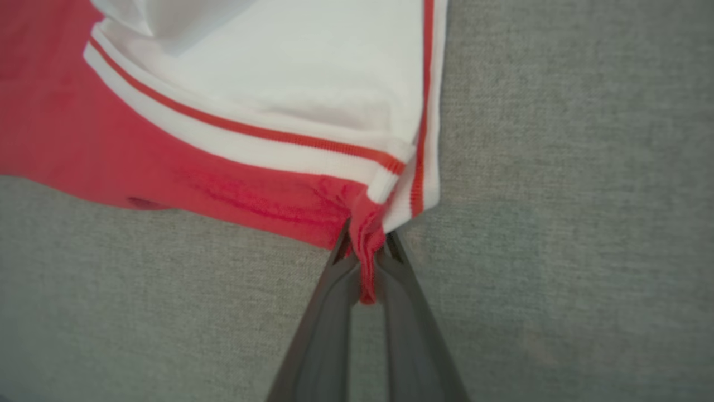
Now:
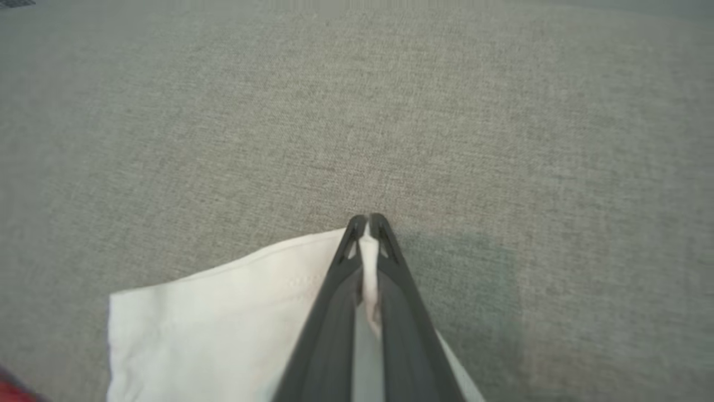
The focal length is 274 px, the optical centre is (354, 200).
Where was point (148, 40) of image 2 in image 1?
out of view
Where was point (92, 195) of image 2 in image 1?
out of view
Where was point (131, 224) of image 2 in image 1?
out of view
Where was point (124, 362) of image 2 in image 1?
out of view
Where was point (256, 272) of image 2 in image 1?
out of view
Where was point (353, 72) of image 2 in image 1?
out of view
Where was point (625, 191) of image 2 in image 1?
out of view
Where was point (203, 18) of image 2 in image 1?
out of view
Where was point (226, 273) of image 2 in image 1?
out of view
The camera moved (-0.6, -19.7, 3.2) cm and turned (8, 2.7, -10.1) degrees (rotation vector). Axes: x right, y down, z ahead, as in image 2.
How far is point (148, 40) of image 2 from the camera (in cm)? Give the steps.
Match in image 1: out of view, so can't triangulate
Depth by eye ≈ 17.7 cm
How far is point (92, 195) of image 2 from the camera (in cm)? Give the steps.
Match in image 1: out of view, so can't triangulate
Depth by eye ≈ 13.9 cm
